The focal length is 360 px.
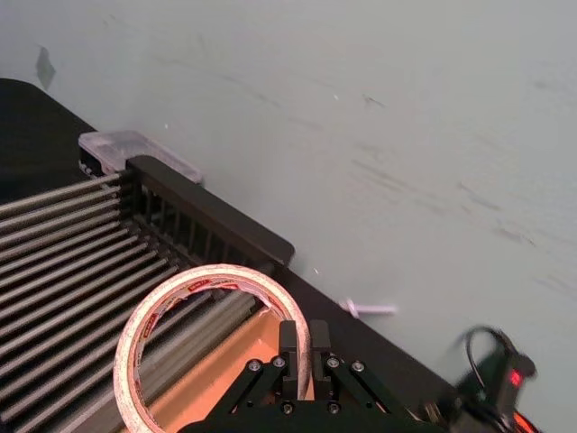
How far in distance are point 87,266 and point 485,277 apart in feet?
1.246

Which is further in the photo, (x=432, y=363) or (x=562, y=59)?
(x=432, y=363)

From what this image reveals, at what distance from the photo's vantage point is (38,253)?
0.339m

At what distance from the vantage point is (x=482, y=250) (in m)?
0.313

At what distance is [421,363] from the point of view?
0.374m

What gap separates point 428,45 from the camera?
28.7 centimetres

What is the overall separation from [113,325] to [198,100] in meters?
0.291

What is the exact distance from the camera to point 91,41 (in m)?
0.548

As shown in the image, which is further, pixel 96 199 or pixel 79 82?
pixel 79 82

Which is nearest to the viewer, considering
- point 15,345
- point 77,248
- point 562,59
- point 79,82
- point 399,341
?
point 562,59

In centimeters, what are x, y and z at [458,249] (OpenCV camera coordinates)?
(15.4, 2.5, 32.5)

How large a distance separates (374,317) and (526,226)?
182 millimetres

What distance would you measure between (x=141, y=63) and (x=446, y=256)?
0.471 meters

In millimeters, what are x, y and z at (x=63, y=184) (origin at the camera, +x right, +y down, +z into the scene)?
(-298, -49, 461)

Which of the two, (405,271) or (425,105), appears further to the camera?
(405,271)

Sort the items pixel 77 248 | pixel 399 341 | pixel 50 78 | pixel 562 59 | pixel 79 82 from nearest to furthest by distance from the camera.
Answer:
pixel 562 59
pixel 77 248
pixel 399 341
pixel 79 82
pixel 50 78

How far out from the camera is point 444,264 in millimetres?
338

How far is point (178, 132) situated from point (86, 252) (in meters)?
0.214

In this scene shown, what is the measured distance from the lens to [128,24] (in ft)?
1.599

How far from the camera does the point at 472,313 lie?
1.103 feet

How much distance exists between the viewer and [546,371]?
31.4cm

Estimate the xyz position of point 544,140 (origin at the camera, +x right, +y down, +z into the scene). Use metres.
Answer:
(0.189, -0.061, 0.262)

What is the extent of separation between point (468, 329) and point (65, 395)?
1.138ft
